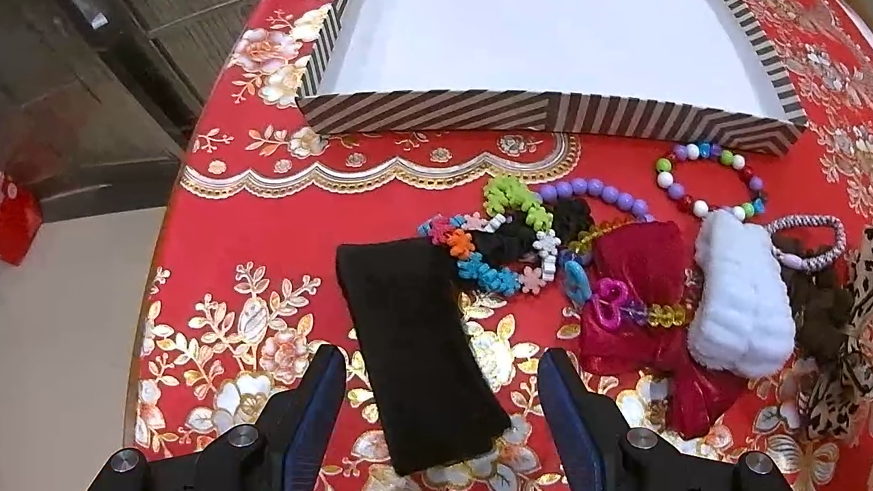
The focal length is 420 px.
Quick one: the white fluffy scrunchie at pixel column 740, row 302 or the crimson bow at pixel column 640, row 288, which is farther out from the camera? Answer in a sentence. Seen from the camera, of the crimson bow at pixel column 640, row 288 and the white fluffy scrunchie at pixel column 740, row 302 the further one is the crimson bow.
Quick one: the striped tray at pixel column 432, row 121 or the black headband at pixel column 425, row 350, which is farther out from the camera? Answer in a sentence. Seen from the camera, of the black headband at pixel column 425, row 350 and the striped tray at pixel column 432, row 121 the further one is the striped tray.
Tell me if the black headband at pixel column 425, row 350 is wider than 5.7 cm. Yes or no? no
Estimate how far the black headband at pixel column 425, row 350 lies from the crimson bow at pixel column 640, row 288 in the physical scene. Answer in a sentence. The real-world distance between the crimson bow at pixel column 640, row 288 and the black headband at pixel column 425, row 350 is approximately 10.0 cm.
